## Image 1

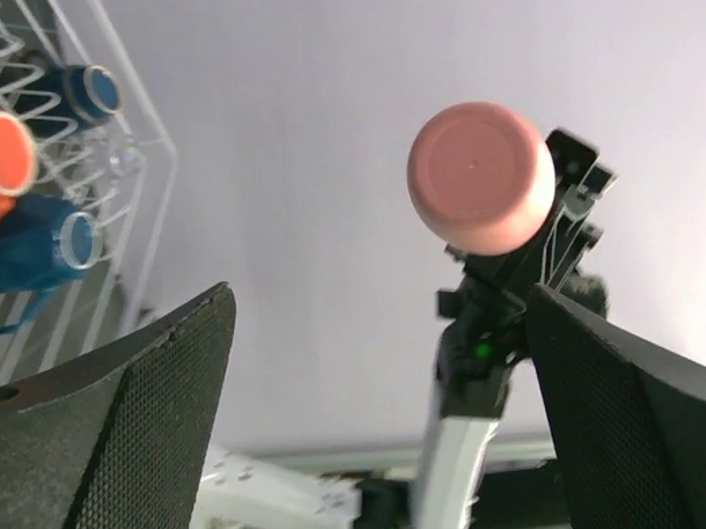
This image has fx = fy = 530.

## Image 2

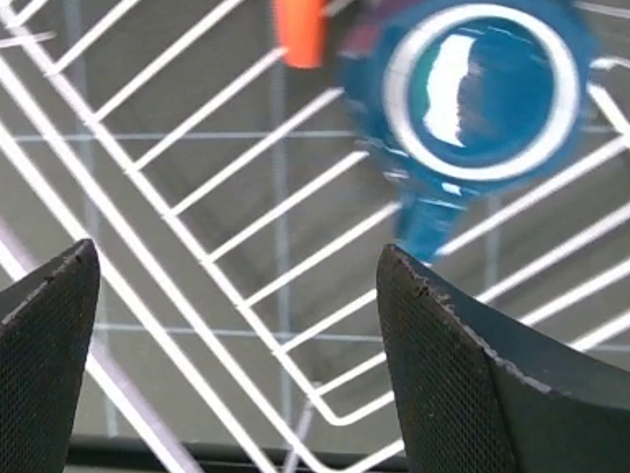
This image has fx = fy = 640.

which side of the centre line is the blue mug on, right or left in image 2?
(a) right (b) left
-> (a)
